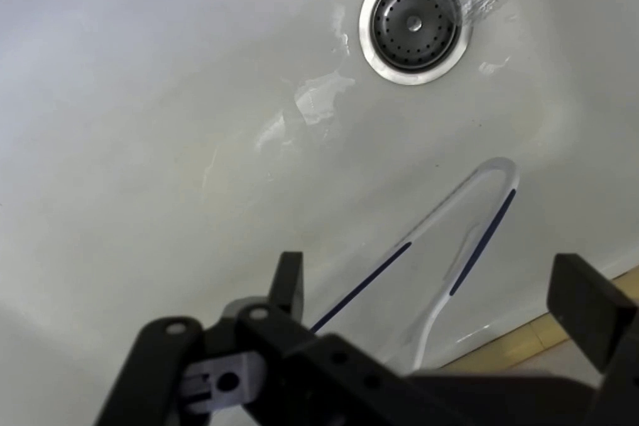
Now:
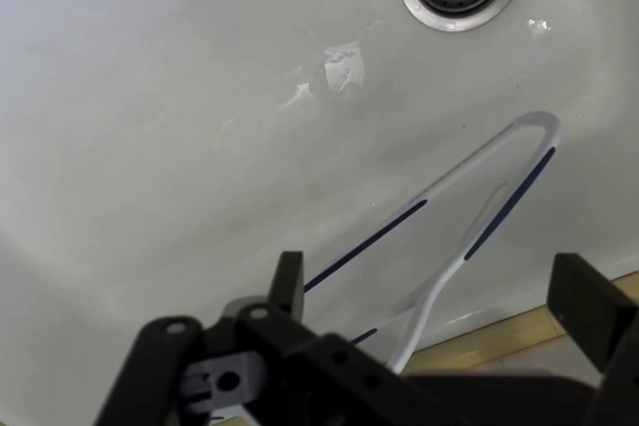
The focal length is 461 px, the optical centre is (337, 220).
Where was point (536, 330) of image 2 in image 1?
[525, 346]
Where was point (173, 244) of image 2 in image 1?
[178, 302]
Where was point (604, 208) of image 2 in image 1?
[570, 229]
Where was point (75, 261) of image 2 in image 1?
[85, 329]
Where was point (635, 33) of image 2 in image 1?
[575, 73]
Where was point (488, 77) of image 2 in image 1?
[453, 121]
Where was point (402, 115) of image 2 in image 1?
[380, 161]
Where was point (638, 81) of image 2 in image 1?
[584, 113]
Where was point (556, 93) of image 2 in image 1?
[515, 128]
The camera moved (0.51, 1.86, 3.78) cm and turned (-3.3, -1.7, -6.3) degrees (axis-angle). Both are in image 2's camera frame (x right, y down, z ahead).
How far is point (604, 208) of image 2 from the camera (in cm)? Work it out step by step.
In image 1: (570, 229)
Lens distortion: small
Corrected for the turn = (570, 229) rotated by (3.3, 1.7, 6.3) degrees = (586, 229)
Parallax in y = 229 - 208 = 21 px
Pixels from centre = 229 - 220 = 9 px
Depth = (focal length × move down - pixels from centre × move ahead) / parallax = (461 × 1.86 - 9 × 3.78) / 21 = (857.46 - 34.02) / 21 = 823.44 / 21 = 39.2 cm
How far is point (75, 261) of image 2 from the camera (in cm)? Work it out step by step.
In image 1: (85, 329)
Lens distortion: small
Corrected for the turn = (85, 329) rotated by (3.3, 1.7, 6.3) degrees = (96, 273)
Parallax in x = 96 - 75 = 21 px
Pixels from centre = 96 - 337 = -241 px
Depth = (focal length × move right - pixels from centre × move ahead) / parallax = (461 × 0.51 - (-241) × 3.78) / 21 = (235.11 - (-910.98)) / 21 = 1146.09 / 21 = 54.6 cm
